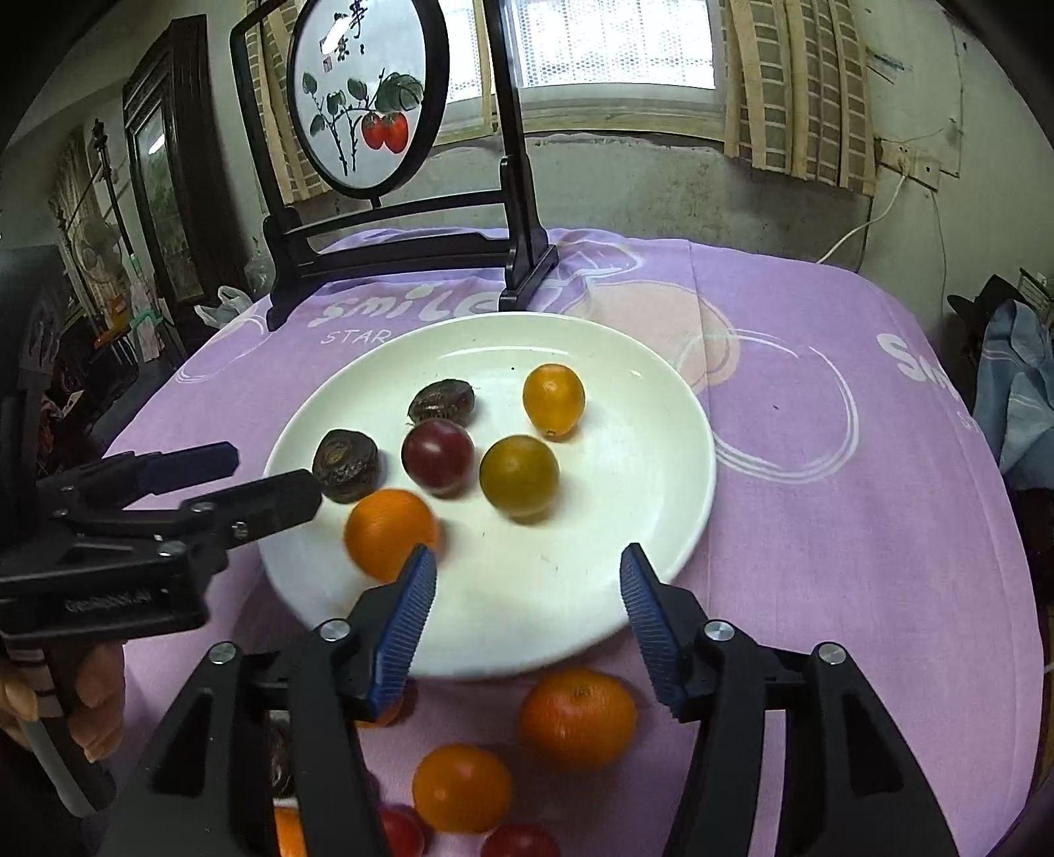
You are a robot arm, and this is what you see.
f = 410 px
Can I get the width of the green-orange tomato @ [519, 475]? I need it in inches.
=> Close to 1.4 inches.
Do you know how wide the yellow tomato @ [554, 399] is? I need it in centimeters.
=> Best guess: 3.6 centimeters.
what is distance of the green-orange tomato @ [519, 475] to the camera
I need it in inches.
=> That's 7.0 inches.
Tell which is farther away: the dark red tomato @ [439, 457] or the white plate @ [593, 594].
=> The dark red tomato lies farther out.
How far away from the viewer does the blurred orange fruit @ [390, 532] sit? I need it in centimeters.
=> Looks like 15.9 centimeters.
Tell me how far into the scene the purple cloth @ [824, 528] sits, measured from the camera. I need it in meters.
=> It's 0.170 meters away.
